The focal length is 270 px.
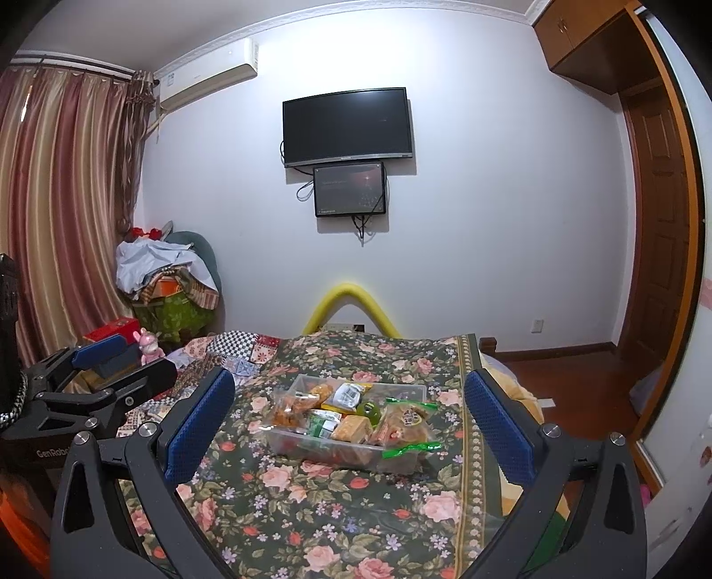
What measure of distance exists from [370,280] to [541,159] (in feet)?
4.374

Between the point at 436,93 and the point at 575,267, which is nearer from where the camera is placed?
the point at 436,93

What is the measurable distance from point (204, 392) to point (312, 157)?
1519 millimetres

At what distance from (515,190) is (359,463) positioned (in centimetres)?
158.6

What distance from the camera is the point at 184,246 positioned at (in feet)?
5.193

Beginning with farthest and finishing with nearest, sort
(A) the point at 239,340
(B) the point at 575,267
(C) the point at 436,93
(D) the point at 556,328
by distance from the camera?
(D) the point at 556,328 → (B) the point at 575,267 → (C) the point at 436,93 → (A) the point at 239,340

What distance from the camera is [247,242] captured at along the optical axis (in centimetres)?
166.2

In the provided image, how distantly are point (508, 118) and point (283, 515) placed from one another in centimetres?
191.7

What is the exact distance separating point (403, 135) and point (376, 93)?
0.298 metres

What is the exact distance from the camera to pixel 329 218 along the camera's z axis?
1.538 metres

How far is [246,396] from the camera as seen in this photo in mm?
573

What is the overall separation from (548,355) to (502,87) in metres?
1.800

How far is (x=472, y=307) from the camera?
1547 mm

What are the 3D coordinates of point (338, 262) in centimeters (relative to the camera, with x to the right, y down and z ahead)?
(-5.6, -19.0, 160.8)

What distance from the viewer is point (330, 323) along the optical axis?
1718 mm

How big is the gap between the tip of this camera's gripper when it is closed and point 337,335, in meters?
0.801

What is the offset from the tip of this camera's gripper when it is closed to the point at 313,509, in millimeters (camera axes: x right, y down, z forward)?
(-50, 266, 172)

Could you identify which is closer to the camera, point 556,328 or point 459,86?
point 459,86

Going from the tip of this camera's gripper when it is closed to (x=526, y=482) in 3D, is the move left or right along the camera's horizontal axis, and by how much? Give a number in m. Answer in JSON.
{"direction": "right", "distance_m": 0.054}

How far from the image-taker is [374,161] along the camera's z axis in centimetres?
134.5

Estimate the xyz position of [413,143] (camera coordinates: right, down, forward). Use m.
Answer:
(0.360, -0.837, 1.328)

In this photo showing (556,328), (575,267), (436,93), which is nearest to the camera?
(436,93)

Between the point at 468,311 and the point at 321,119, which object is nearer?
the point at 321,119

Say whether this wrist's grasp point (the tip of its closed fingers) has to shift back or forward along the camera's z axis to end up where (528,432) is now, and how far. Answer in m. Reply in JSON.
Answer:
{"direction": "back", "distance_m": 0.061}

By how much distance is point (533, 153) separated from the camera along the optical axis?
120.3 centimetres

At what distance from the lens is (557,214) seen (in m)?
1.275

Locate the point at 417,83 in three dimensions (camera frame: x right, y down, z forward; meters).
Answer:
(0.403, -1.222, 1.209)
